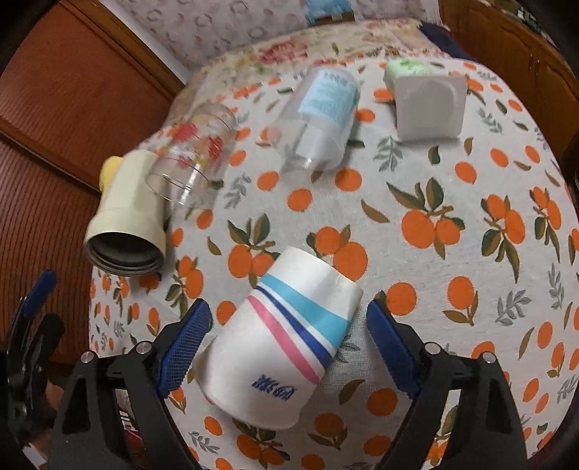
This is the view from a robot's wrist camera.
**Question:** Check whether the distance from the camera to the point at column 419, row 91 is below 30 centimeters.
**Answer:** yes

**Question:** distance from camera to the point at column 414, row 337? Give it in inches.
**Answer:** 3.0 inches

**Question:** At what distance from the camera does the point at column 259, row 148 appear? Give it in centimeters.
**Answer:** 20.7 centimeters

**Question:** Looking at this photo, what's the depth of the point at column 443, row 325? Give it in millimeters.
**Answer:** 109 millimeters

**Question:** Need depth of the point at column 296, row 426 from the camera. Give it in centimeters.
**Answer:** 12.1 centimeters

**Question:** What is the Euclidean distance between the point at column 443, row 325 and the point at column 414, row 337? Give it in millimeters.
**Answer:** 56 millimeters

